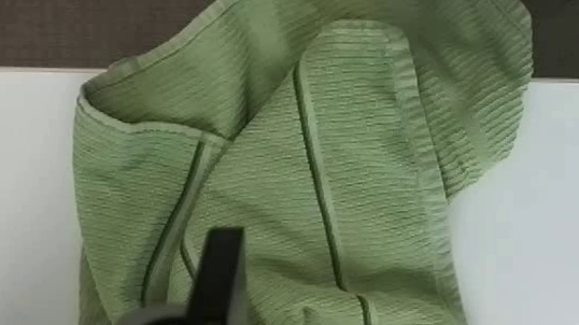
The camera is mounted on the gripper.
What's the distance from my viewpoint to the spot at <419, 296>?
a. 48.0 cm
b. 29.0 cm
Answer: a
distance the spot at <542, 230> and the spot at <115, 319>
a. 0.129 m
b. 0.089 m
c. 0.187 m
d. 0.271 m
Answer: d
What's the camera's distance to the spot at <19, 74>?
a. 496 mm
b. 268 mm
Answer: a
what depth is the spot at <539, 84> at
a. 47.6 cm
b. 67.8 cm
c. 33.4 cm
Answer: a
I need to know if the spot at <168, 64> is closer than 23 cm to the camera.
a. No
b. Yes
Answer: a
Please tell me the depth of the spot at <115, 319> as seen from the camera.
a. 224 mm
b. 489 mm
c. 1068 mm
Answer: b
